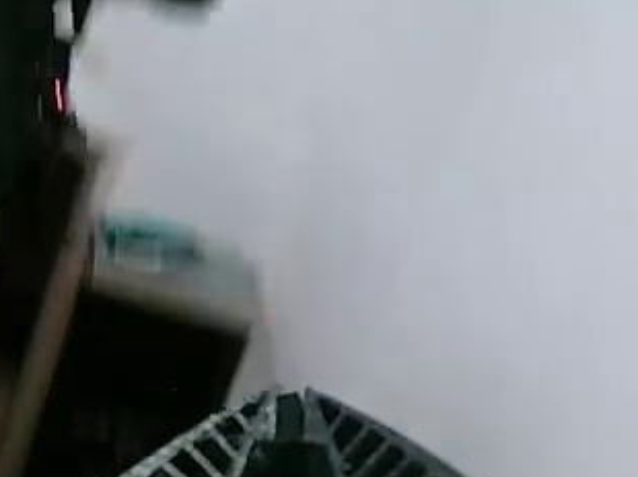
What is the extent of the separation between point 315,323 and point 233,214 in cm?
36.9

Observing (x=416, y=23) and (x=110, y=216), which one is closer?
(x=416, y=23)

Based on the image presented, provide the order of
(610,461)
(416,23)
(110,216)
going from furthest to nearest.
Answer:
1. (110,216)
2. (416,23)
3. (610,461)

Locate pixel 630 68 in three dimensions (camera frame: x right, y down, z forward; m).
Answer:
(0.293, -0.160, 0.869)

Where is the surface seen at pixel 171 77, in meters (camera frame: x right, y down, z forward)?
(-0.260, -0.286, 1.673)

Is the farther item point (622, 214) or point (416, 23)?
point (416, 23)

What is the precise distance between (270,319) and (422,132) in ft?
1.66

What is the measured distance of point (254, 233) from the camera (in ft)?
5.67

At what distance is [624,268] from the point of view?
2.652ft

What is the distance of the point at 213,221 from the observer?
172.8 centimetres

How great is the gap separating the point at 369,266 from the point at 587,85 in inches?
18.47

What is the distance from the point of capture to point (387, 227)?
50.33 inches

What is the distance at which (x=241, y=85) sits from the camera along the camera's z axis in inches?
65.77

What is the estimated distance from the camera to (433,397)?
1.06 metres

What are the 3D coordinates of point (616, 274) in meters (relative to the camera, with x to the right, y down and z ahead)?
(0.263, 0.032, 0.815)

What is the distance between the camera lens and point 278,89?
1.67 m

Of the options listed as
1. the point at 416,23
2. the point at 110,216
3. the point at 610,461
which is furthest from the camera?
the point at 110,216

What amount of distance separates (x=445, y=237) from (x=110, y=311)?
0.71 meters

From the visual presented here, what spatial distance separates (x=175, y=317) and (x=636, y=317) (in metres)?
0.97

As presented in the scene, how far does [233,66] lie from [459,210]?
2.290 feet

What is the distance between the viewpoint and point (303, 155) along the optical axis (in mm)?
1680

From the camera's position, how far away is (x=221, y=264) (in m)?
1.74
